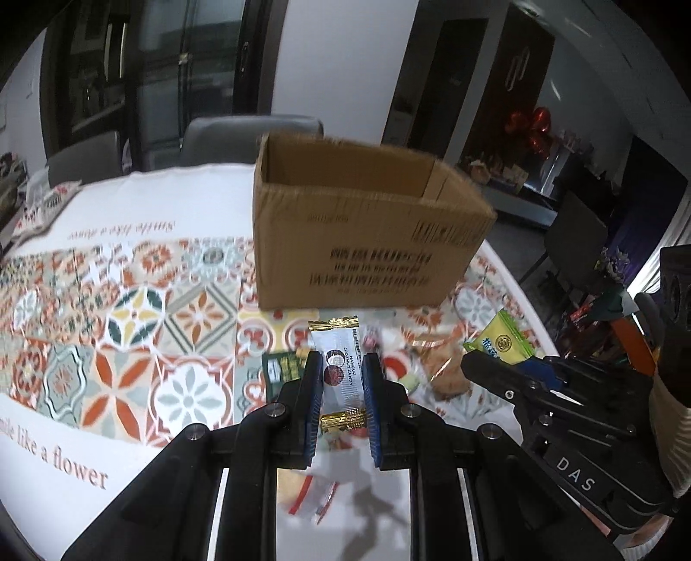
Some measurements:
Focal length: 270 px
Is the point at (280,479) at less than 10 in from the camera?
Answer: Yep.
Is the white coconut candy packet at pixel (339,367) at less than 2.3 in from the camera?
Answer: Nope.
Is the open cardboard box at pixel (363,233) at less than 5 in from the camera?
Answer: Nope.
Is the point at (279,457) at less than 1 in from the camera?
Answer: Nope.
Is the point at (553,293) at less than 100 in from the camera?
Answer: Yep.
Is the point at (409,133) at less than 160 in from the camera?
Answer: Yep.
